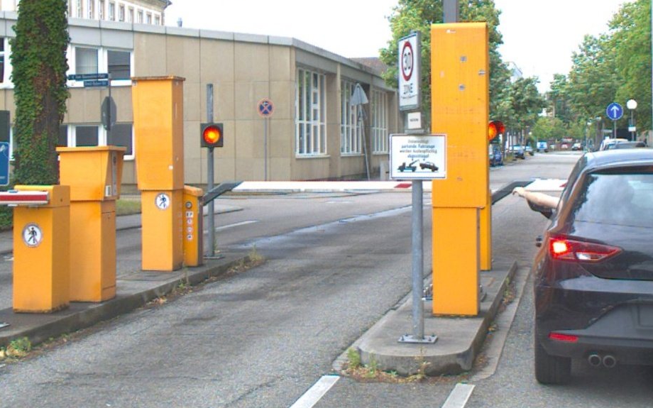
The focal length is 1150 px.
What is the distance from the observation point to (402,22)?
47903 mm

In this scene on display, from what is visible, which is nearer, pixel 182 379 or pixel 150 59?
pixel 182 379

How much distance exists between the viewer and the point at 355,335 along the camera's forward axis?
29.8ft

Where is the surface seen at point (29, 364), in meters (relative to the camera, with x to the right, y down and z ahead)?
(-2.09, 1.08, 8.10)

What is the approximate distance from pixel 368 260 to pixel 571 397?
25.7 ft

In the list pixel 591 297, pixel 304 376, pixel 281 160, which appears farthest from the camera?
pixel 281 160

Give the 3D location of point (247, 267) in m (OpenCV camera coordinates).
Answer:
(-0.97, 0.73, 14.01)

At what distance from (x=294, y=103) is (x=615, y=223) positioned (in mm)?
35150

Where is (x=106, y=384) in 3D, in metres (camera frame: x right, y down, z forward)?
(-1.42, 1.11, 7.44)

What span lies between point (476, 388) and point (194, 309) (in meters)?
4.09

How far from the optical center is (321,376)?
7495 millimetres

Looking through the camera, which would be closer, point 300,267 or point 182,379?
point 182,379

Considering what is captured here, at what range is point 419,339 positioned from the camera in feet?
24.8

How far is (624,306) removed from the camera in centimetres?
654

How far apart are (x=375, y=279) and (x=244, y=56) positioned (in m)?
27.3

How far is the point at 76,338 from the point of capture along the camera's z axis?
917cm

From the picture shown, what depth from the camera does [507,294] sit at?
11.2 metres

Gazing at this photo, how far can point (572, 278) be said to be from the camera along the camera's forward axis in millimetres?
6808

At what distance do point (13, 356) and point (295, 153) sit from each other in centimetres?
3109

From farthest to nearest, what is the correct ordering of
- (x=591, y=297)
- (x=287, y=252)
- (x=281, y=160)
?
(x=281, y=160) → (x=287, y=252) → (x=591, y=297)

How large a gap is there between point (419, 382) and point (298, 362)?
953 millimetres

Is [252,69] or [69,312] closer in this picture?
[69,312]

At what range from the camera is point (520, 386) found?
23.6ft
